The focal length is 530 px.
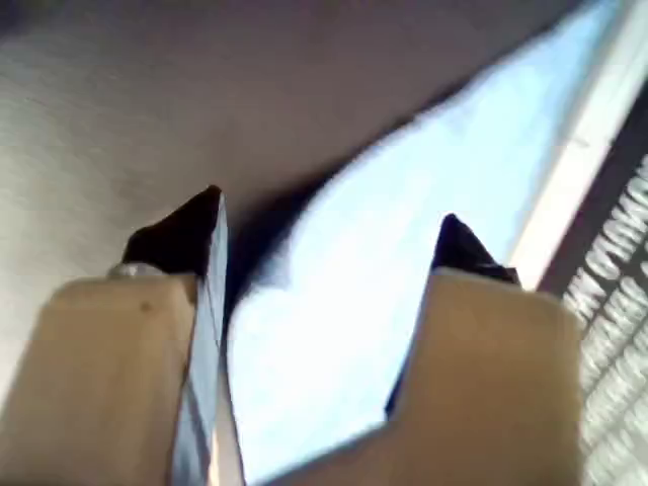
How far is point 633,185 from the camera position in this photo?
0.53 meters

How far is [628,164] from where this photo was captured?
20.72 inches

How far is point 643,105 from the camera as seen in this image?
48.8 cm
